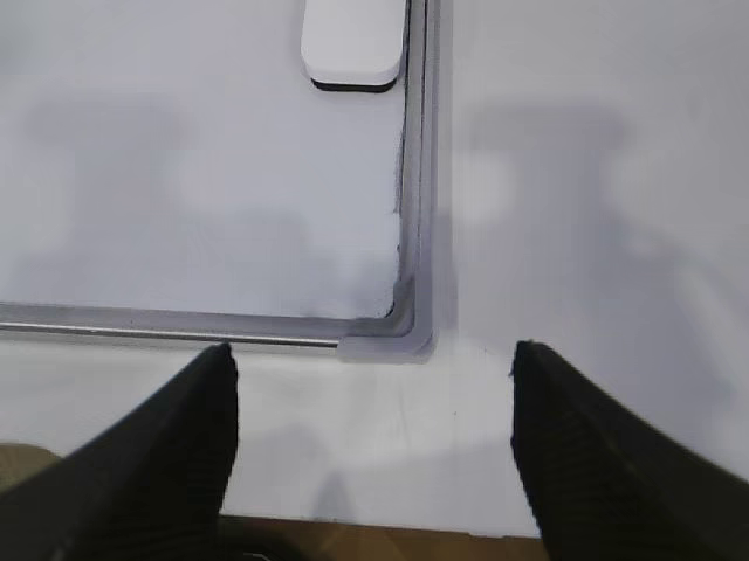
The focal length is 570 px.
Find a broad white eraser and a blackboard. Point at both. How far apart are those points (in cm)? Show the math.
Broad white eraser: at (356, 42), depth ≈ 35.3 cm
Blackboard: at (419, 251), depth ≈ 31.5 cm
Gap across the image ≈ 13.4 cm
Depth gap = 35.3 - 31.5 = 3.8 cm
Total distance = √(gap across the image² + depth gap²) = √(13.4² + 3.8²) = 13.9 cm
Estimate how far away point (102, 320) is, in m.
0.302
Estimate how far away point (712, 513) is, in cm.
6.5
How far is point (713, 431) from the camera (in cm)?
28.1
